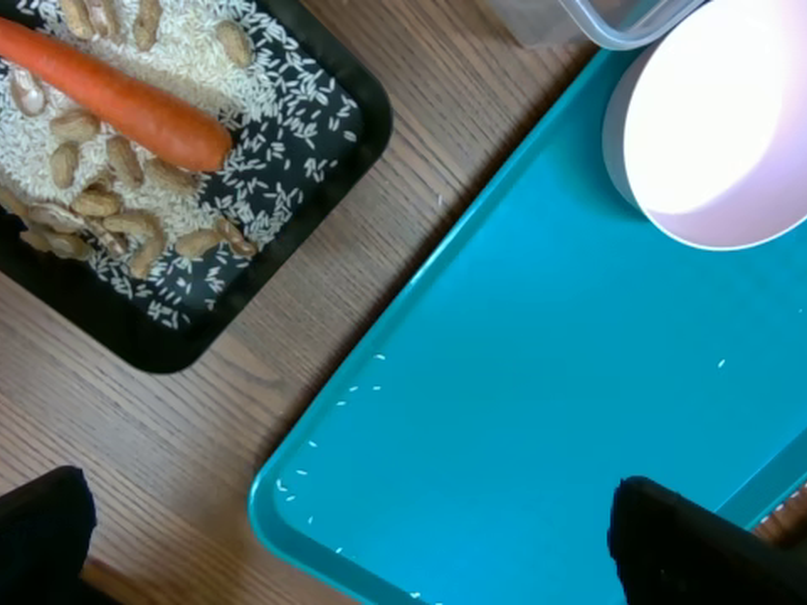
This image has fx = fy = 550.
Operator: Moving sideways at a steady speed, the teal tray at [584, 355] would exit the picture quickest by heading which way, left or right?
Robot: Right.
Operator: Would the carrot be right of centre in a horizontally flipped copy of this image?
Robot: Yes.
